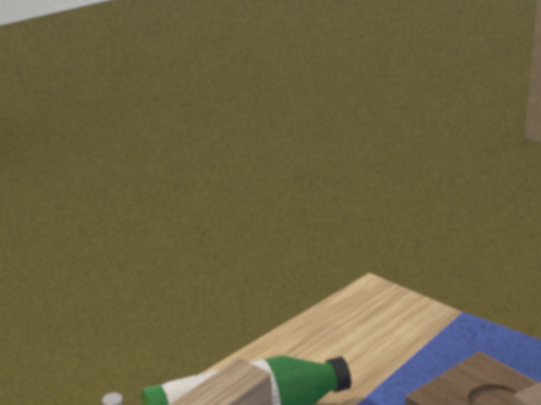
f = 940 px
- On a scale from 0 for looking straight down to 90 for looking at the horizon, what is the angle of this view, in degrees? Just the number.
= 64
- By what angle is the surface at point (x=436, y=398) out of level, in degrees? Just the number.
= 0
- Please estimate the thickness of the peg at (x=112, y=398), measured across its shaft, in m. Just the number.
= 0.014
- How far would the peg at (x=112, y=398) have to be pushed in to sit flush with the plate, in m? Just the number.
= 0.068
